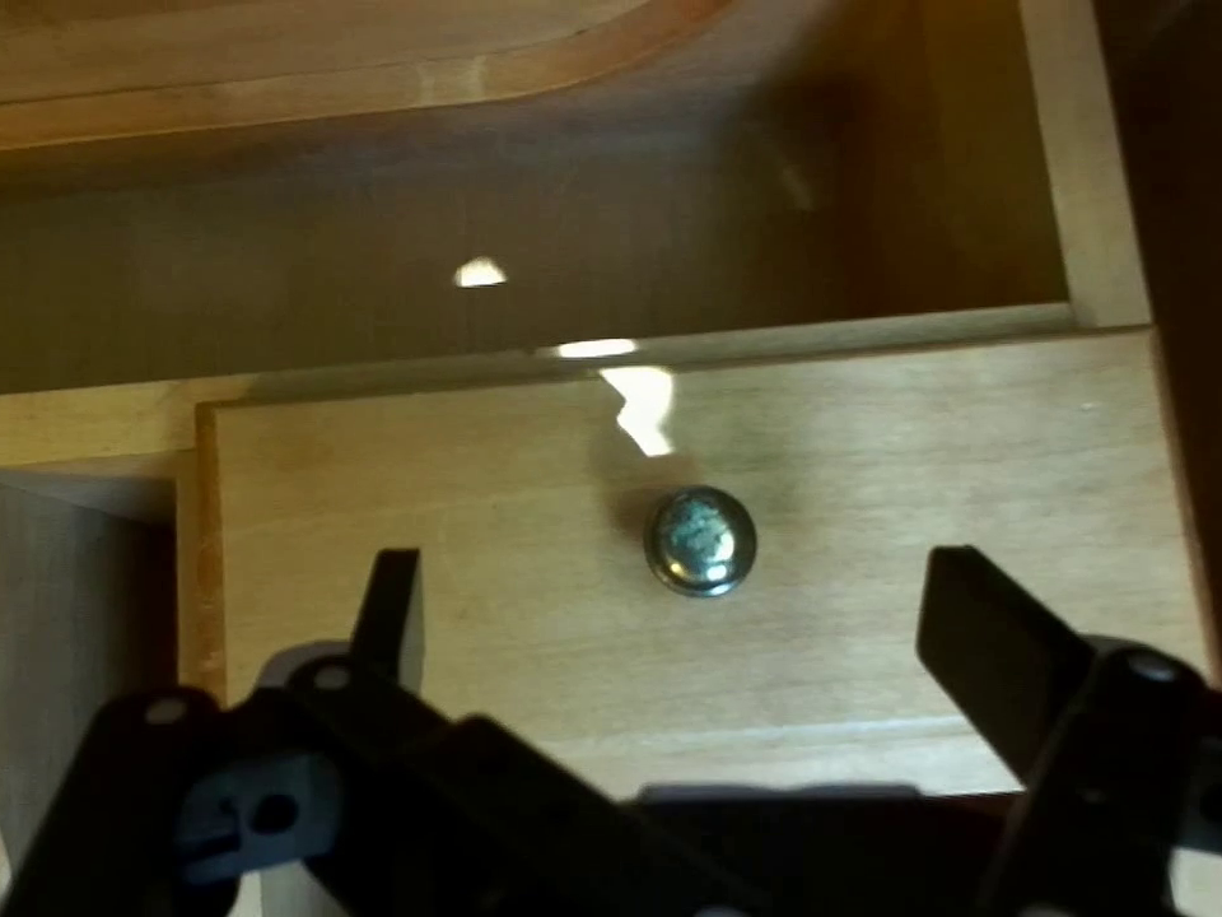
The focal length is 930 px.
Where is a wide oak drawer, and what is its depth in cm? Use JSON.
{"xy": [561, 548], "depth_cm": 19.5}
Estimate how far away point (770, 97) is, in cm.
36.6
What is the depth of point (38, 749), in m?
0.250
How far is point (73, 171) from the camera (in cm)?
37.7
